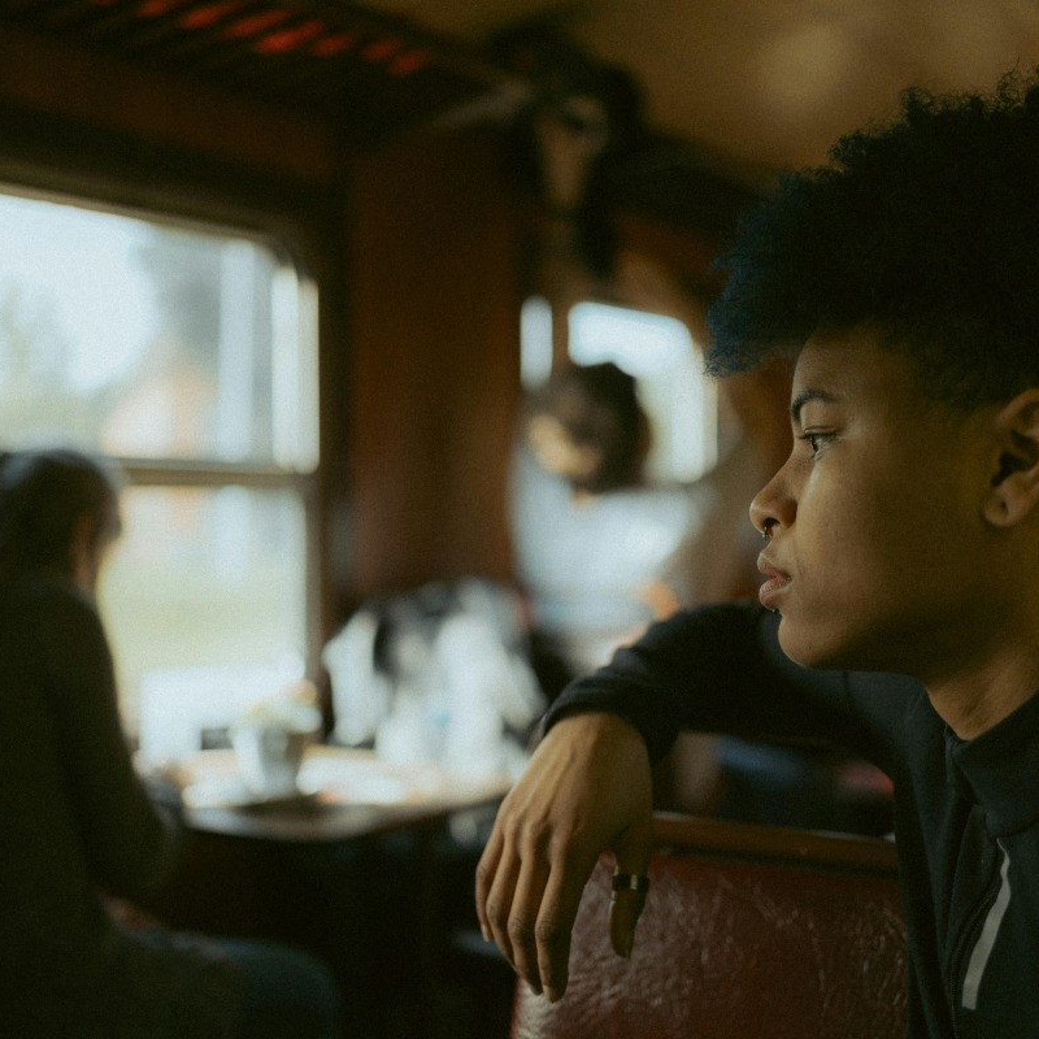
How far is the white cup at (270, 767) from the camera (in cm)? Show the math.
Edges: (231, 736), (310, 736)
Real span ≈ 16.1 cm
Span in pixels = 310 − 231 = 79 px
Focal length ≈ 1200 px
Distance from the camera = focal length × real span ÷ span in pixels = 1200 × 16.1 ÷ 79 = 244.6 cm
